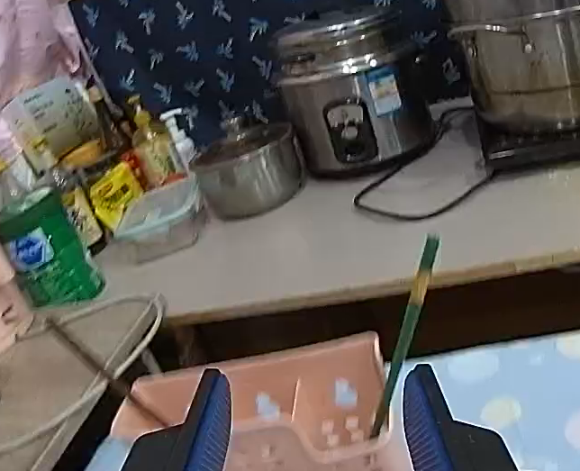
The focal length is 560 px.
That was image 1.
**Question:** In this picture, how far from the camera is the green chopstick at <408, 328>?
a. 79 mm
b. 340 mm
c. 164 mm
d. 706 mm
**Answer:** b. 340 mm

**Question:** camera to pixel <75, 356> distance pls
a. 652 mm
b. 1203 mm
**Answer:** a. 652 mm

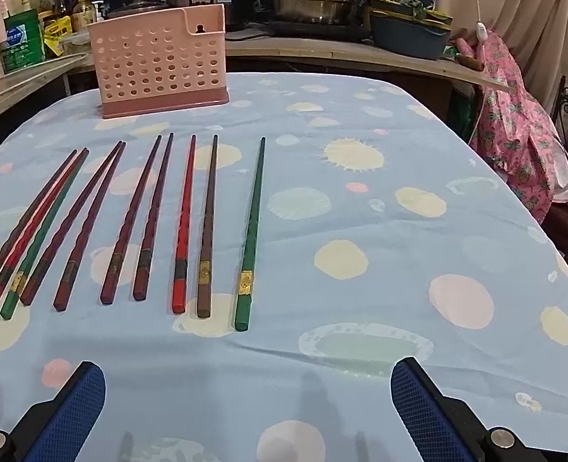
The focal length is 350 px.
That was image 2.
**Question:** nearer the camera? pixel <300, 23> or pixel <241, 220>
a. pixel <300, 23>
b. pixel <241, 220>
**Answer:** b. pixel <241, 220>

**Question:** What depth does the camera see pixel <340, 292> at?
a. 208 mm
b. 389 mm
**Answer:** a. 208 mm

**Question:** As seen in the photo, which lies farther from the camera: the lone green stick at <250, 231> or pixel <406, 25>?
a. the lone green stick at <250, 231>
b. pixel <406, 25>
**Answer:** b. pixel <406, 25>

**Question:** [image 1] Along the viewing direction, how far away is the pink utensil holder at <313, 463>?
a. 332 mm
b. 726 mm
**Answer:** a. 332 mm

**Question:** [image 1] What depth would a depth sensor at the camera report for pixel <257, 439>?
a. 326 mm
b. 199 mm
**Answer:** a. 326 mm

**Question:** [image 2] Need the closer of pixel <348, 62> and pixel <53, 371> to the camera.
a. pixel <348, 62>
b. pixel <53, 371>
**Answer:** b. pixel <53, 371>

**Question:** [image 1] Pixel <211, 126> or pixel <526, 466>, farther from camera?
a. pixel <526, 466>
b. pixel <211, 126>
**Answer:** b. pixel <211, 126>

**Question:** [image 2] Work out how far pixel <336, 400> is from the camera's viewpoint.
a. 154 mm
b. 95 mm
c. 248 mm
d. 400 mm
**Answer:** a. 154 mm

